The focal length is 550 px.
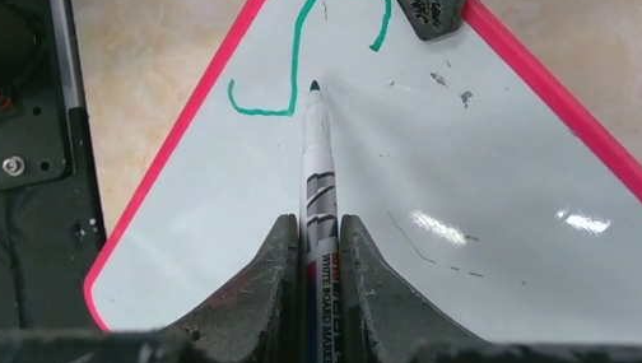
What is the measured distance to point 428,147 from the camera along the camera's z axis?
175 mm

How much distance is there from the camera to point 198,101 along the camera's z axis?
22.3 centimetres

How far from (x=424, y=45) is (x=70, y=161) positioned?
308 mm

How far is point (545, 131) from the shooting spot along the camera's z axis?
152mm

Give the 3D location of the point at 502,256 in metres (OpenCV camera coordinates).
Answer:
(0.058, 0.024, 0.175)

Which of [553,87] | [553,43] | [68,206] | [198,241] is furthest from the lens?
[68,206]

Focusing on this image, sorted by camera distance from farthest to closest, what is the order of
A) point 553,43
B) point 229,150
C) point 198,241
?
point 553,43, point 198,241, point 229,150

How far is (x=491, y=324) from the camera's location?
0.615ft

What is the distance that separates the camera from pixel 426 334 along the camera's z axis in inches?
2.90

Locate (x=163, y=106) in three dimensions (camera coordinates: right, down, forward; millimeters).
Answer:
(-111, -54, 391)

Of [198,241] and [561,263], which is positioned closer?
[561,263]

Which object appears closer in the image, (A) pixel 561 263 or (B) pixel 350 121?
(A) pixel 561 263

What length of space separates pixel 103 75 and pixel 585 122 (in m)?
0.34

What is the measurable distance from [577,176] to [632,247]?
0.082 feet

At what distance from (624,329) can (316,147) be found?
0.349ft

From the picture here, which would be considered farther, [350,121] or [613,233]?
[350,121]

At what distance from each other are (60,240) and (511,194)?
0.33 metres

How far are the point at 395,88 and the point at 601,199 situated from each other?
0.07 meters

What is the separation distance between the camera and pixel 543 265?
0.17 m

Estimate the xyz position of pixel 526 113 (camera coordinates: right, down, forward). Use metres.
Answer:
(0.058, -0.019, 0.153)

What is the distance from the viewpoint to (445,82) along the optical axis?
16.3 cm

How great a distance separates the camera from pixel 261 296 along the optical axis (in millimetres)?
89

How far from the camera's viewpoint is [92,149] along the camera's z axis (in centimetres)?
39.9
